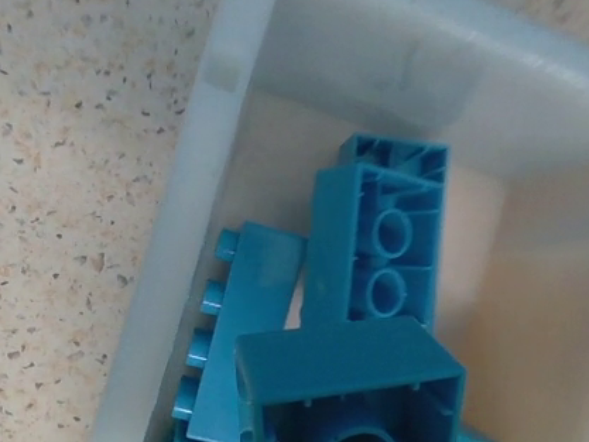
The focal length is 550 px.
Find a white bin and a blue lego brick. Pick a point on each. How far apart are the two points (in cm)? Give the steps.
White bin: pixel (585, 156), depth ~ 15.2 cm
Blue lego brick: pixel (375, 216), depth ~ 14.5 cm
Offset across the image ~ 6.2 cm
Depth offset = 15.2 - 14.5 = 0.7 cm
Total distance = sqrt(offset across the image**2 + depth offset**2) = sqrt(6.2**2 + 0.7**2) = 6.2 cm
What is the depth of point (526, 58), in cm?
12.0
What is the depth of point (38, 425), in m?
0.179
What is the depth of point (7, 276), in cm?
17.4
